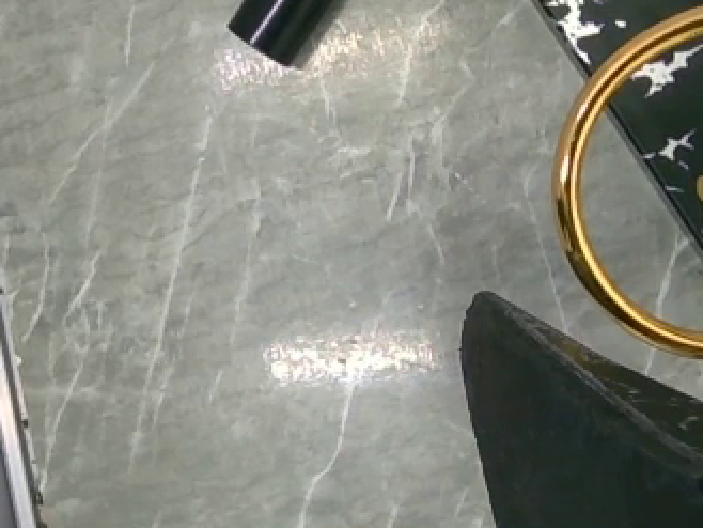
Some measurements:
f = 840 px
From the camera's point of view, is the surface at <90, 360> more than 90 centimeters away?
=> no
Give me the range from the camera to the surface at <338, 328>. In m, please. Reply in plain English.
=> The surface at <338, 328> appears at a camera distance of 0.429 meters.
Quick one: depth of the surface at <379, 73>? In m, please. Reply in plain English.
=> The camera is separated from the surface at <379, 73> by 0.404 meters.
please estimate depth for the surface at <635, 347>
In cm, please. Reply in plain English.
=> Relative to the camera, the surface at <635, 347> sits at a depth of 41.7 centimeters.
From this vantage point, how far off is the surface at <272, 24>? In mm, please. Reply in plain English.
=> The estimated depth of the surface at <272, 24> from the camera is 371 millimeters.
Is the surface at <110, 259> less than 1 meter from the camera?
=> yes
